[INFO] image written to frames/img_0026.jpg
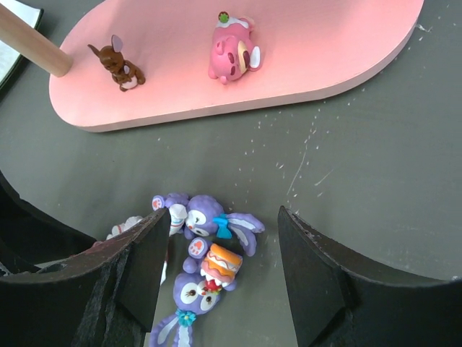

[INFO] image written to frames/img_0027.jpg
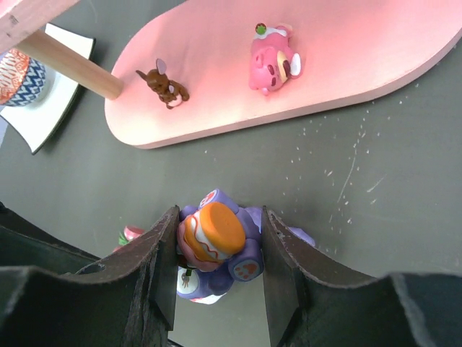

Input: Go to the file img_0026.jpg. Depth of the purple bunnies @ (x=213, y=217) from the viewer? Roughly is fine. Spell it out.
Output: twenty-two centimetres
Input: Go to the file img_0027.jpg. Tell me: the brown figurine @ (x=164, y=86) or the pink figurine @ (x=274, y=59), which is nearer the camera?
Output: the pink figurine
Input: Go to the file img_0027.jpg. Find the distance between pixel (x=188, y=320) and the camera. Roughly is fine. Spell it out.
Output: twenty-seven centimetres
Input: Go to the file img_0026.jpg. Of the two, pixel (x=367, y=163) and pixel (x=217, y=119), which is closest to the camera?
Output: pixel (x=367, y=163)
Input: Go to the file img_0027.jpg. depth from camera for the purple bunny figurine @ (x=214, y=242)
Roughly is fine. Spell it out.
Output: eleven centimetres
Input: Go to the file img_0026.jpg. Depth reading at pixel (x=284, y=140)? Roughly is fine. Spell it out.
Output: twenty-five centimetres
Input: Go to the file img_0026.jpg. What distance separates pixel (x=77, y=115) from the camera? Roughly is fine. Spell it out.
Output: thirty-one centimetres
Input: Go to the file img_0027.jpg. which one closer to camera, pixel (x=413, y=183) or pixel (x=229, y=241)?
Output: pixel (x=229, y=241)
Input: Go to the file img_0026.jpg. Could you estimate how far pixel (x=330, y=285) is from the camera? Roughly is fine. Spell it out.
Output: eight centimetres
